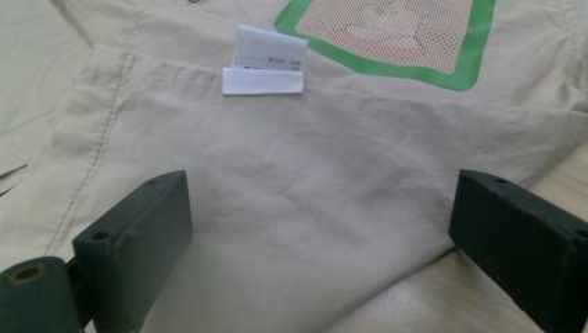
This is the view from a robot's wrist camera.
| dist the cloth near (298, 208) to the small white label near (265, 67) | 0.058 metres |
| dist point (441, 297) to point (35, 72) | 0.177 metres |
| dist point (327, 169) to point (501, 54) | 0.098 metres |
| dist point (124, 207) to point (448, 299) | 0.091 metres |
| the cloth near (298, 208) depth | 0.099 metres |
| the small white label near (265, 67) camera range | 0.119 metres |
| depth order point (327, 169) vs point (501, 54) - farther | point (501, 54) |
